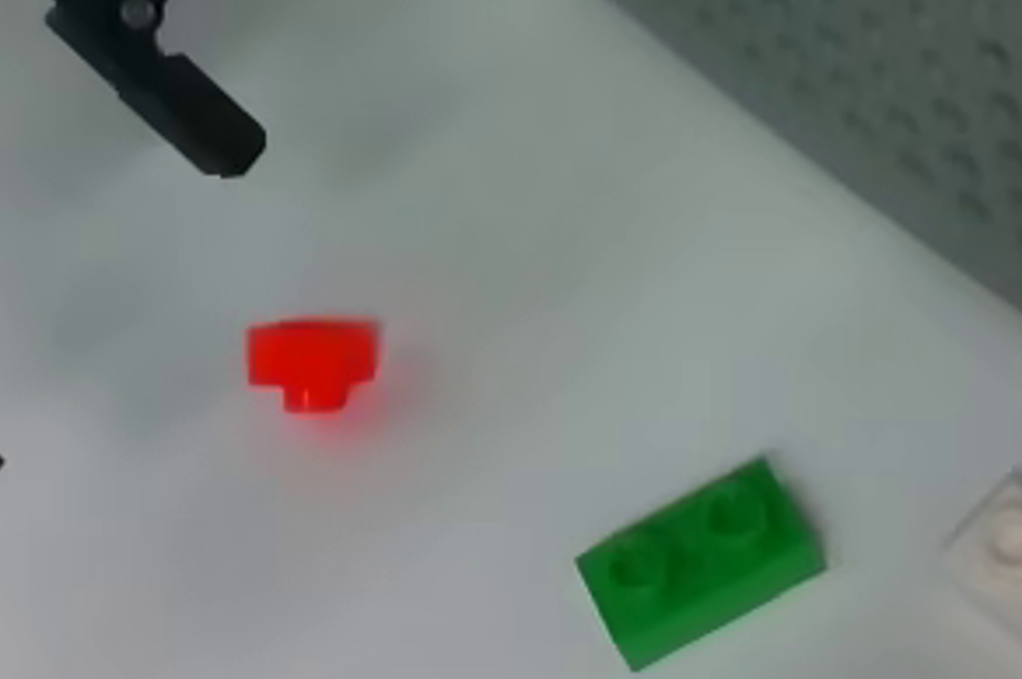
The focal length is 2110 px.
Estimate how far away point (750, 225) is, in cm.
33.2
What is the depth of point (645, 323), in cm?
32.9
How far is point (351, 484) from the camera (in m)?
0.332
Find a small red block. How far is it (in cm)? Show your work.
Position in the image: (309, 365)
Opposite edges: (243, 367), (379, 367)
Size in the image = 379 - 243 = 136 px
Physical size ≈ 2.2 cm
Distance = focal length · physical size / size in the image = 2110 · 2.2 / 136 = 34.1 cm
